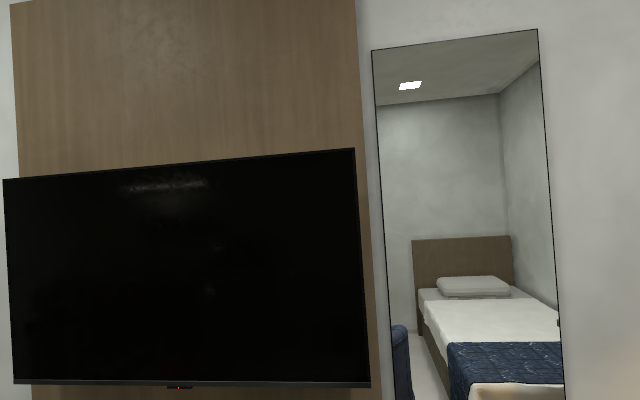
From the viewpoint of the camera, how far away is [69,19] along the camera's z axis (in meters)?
1.059

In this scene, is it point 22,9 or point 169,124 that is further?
point 22,9

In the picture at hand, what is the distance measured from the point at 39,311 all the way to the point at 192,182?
586 mm

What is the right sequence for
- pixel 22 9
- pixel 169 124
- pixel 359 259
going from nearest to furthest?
pixel 359 259
pixel 169 124
pixel 22 9

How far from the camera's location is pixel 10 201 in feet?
3.111

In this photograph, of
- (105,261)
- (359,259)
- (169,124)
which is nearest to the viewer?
(359,259)

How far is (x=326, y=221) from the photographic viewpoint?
0.820 m

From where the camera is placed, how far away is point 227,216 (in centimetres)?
85.6

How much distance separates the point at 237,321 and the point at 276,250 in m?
0.212

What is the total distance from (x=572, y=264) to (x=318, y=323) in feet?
2.251

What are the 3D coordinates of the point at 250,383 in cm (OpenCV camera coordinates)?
(-17.7, 46.8, 84.4)

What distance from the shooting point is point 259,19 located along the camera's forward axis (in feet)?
3.182

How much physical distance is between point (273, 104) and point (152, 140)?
0.395 meters

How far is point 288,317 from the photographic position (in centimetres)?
83.3

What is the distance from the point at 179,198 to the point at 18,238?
0.507 metres

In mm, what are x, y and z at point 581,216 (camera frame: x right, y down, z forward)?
(688, 43, 871)

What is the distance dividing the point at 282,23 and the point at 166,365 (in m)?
1.001

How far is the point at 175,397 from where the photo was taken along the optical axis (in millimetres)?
1005

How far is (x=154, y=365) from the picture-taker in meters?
0.884

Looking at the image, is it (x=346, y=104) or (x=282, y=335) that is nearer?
(x=282, y=335)

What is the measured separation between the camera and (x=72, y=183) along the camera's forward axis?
36.23 inches

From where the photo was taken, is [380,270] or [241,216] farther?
[380,270]

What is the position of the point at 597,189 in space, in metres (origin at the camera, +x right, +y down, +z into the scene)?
(0.726, -0.027, 0.866)
